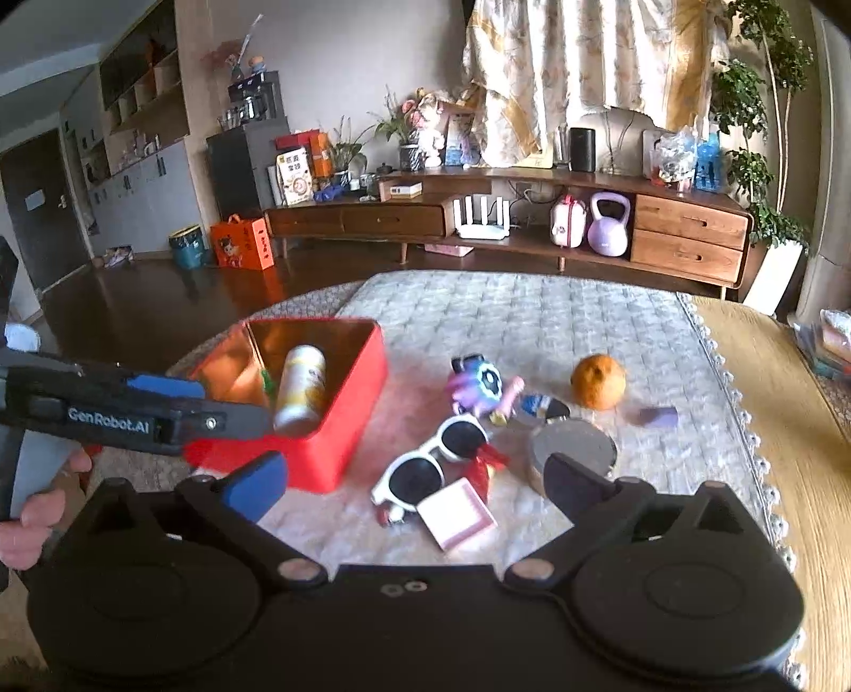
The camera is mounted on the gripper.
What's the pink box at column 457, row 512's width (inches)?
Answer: 1.7
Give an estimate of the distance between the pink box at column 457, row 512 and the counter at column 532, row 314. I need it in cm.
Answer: 32.4
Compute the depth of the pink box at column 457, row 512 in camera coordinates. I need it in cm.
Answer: 27.0
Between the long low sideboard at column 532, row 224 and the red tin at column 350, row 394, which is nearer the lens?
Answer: red tin
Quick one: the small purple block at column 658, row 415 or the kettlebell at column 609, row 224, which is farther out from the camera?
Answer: kettlebell
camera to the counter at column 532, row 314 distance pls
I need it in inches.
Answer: 20.3
